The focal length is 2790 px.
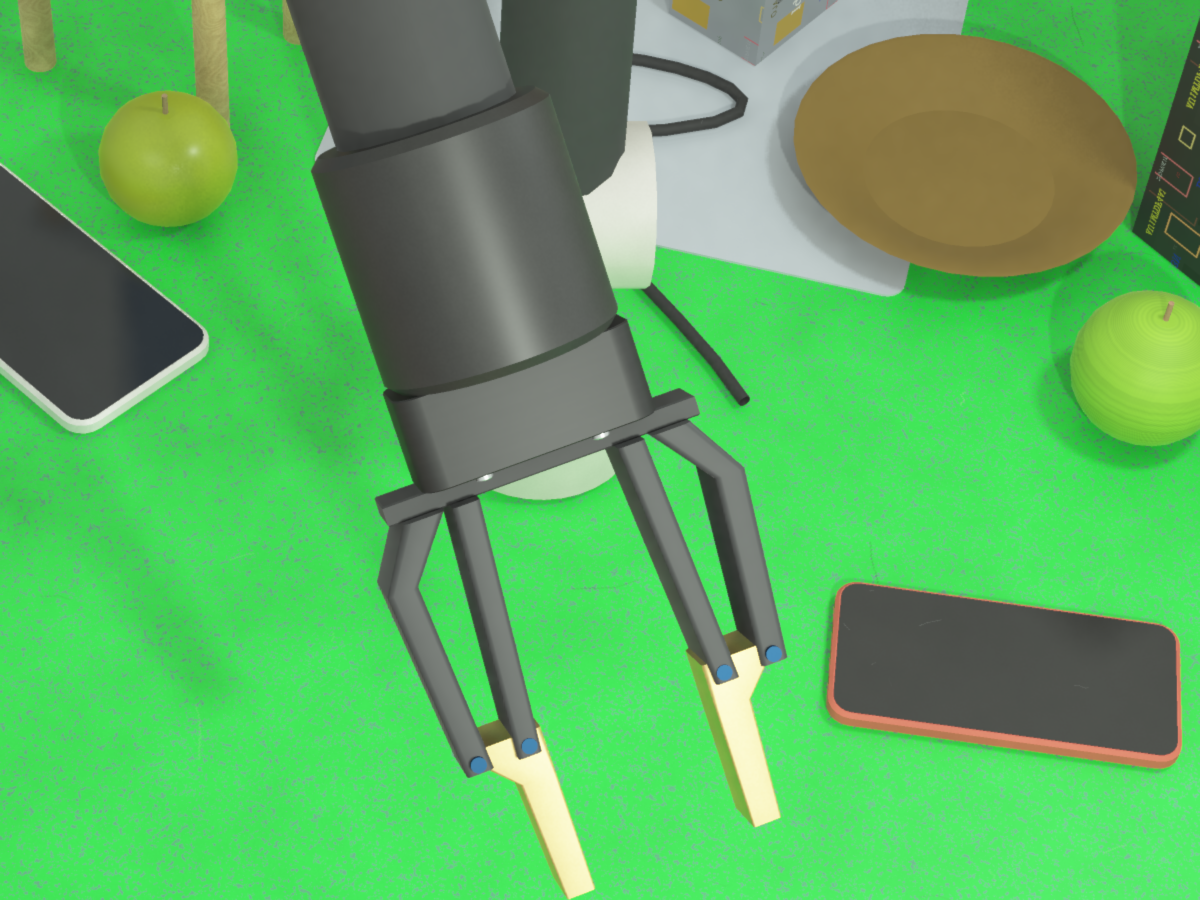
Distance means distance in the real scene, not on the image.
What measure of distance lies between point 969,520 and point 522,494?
0.190m

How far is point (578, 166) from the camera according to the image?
1.053 metres

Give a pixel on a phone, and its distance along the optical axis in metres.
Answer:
(1005,675), 1.122 metres

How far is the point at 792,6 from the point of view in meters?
1.348

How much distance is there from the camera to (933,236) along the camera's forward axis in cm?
128.2

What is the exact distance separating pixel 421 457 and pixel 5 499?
44.7cm

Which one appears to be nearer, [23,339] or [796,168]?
[23,339]

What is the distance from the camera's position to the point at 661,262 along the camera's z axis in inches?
49.85

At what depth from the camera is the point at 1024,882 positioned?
107.0cm

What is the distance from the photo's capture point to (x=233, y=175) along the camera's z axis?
4.076 feet

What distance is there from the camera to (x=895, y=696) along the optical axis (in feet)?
3.647

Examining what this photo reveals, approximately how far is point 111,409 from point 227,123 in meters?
0.178

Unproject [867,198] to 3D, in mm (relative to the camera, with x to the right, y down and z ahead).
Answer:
(124, -116, 1292)

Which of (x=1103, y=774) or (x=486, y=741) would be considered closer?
(x=486, y=741)

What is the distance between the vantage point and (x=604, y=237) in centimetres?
106.8

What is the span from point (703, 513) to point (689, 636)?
0.386 meters

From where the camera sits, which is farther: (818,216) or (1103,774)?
(818,216)

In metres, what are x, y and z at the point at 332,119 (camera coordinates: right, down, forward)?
(-0.071, -0.088, 0.741)
